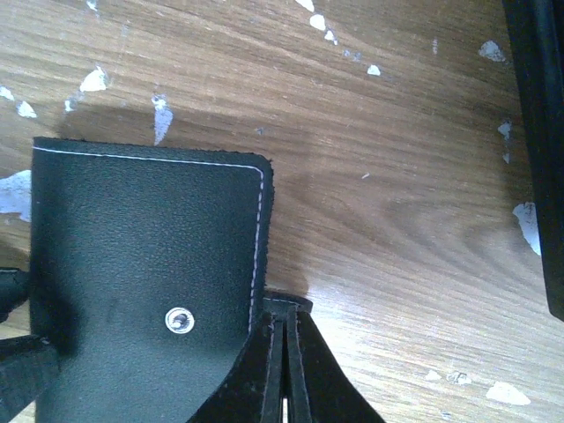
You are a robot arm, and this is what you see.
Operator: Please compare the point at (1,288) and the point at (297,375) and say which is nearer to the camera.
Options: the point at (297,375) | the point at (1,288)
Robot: the point at (297,375)
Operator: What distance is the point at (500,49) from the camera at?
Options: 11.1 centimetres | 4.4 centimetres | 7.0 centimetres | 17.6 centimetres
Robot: 11.1 centimetres
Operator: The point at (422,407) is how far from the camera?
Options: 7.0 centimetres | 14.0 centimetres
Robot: 14.0 centimetres
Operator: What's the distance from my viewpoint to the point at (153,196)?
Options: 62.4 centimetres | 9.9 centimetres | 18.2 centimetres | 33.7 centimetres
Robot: 9.9 centimetres
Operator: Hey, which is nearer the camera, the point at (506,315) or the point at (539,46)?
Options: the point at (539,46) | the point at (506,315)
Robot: the point at (539,46)
